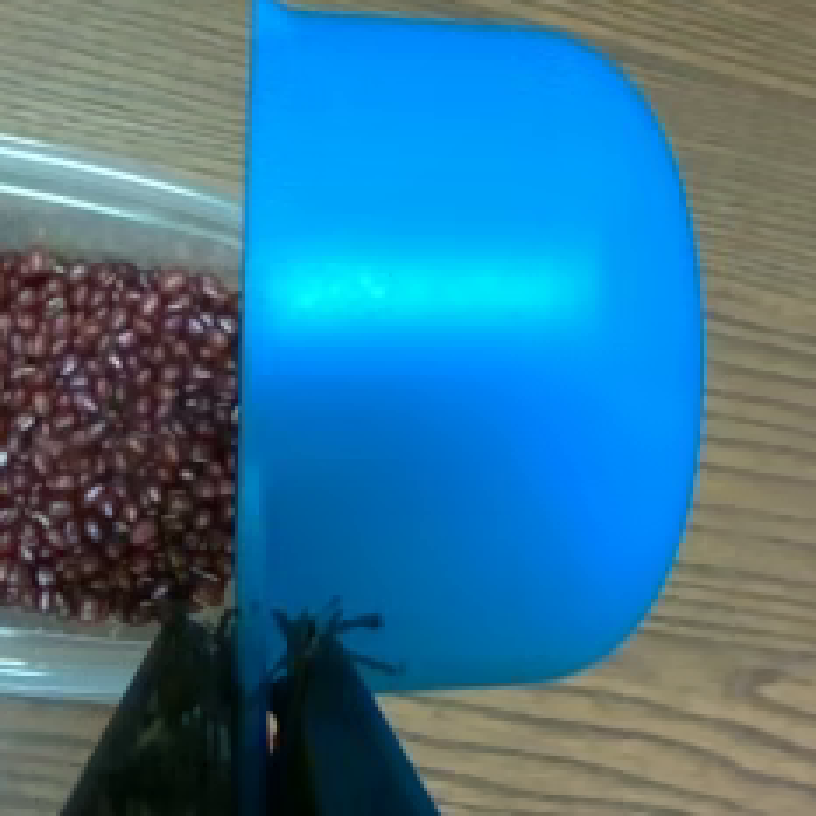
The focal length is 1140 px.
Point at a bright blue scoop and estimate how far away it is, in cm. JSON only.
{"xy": [471, 278], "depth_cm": 10.6}
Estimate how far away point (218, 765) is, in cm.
6.8
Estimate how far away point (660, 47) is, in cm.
40.2
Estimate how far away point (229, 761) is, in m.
0.069
